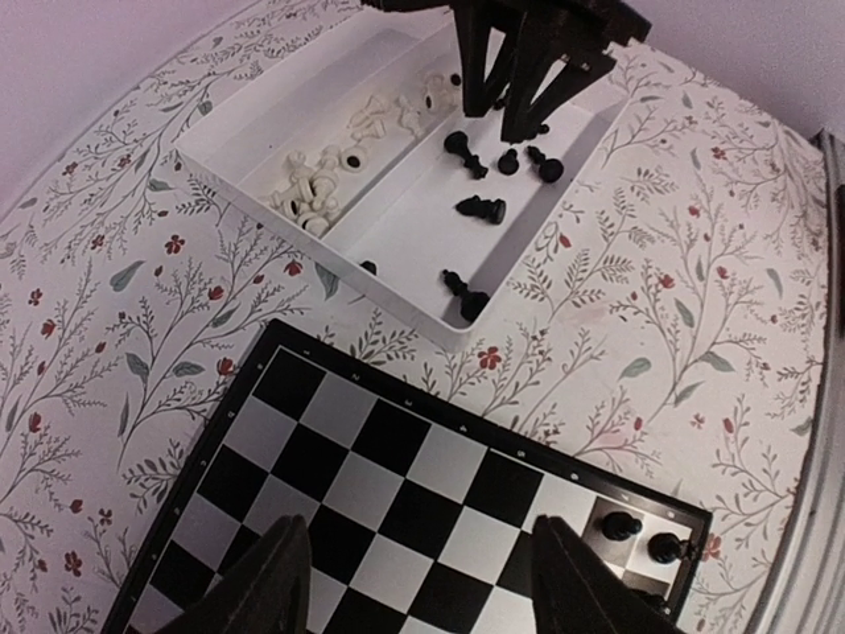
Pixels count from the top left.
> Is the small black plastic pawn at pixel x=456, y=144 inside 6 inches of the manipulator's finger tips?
No
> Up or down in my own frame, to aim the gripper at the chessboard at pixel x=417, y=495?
Down
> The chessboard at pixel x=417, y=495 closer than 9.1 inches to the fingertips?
Yes
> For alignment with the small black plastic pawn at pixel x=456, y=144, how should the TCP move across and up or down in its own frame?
Right 1.0 inches and up 2.4 inches
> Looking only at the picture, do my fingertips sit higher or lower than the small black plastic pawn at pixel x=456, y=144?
Lower
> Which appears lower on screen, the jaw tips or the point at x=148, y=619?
The point at x=148, y=619
